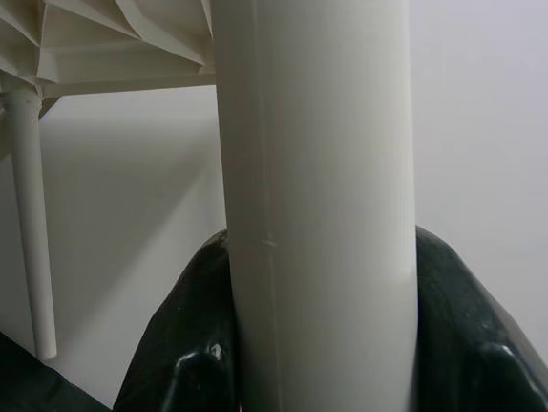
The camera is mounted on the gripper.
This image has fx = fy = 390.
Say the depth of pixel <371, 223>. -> I'd estimate 6.0cm.
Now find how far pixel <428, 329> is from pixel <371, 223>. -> Just about 2.1cm.
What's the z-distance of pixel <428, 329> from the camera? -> About 6.4cm.
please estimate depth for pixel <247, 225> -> Close to 6.2cm.
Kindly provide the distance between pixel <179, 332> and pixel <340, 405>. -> Approximately 2.8cm.
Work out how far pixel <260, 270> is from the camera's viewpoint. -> Roughly 6.2cm from the viewpoint.
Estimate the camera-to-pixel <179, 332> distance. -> Around 6.1cm.
